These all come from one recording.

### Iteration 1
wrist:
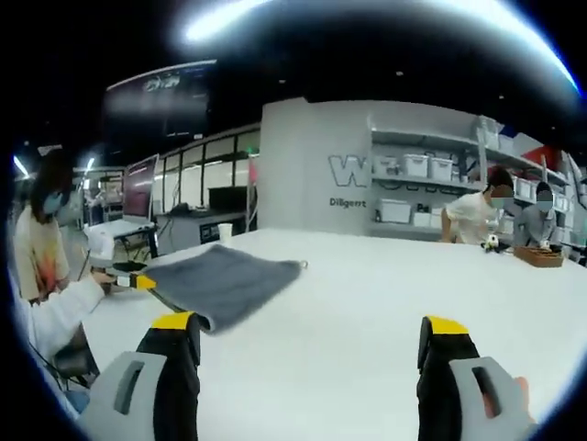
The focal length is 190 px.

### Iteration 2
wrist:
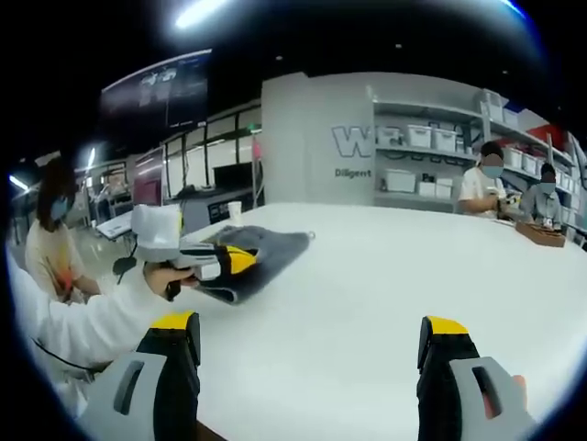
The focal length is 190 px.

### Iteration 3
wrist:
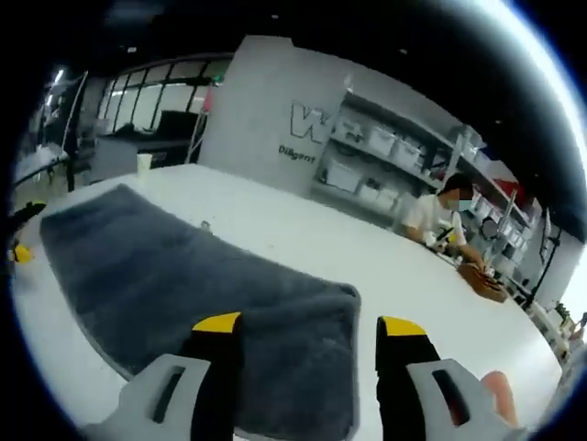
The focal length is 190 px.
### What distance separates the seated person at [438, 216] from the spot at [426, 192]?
1.69 meters.

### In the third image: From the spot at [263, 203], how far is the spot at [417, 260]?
0.69 meters.

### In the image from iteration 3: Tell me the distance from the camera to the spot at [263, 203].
0.72 meters.

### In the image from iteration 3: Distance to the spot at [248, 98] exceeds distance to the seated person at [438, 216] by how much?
1.01 meters.

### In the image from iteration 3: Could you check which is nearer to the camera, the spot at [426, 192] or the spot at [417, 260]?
The spot at [417, 260].

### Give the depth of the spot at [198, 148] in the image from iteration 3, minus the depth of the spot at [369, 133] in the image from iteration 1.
0.47 meters.

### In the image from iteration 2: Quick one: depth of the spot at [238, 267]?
0.28 meters.

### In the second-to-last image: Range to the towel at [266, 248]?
0.55 meters.

